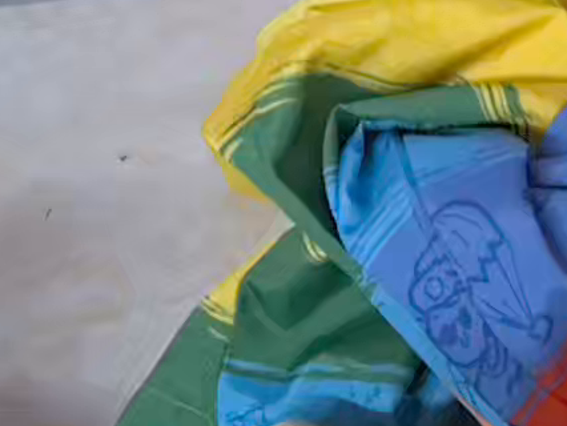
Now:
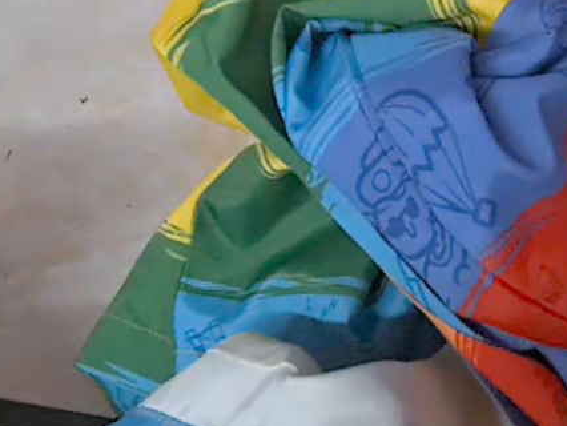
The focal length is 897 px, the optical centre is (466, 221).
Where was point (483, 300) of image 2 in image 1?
[537, 411]
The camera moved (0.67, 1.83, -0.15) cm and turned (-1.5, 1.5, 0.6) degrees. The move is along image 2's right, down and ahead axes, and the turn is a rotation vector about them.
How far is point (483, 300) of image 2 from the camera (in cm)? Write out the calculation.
Match in image 1: (537, 411)
Lens distortion: small, but non-square pixels can throw off triangulation
Estimated depth ≈ 18.0 cm
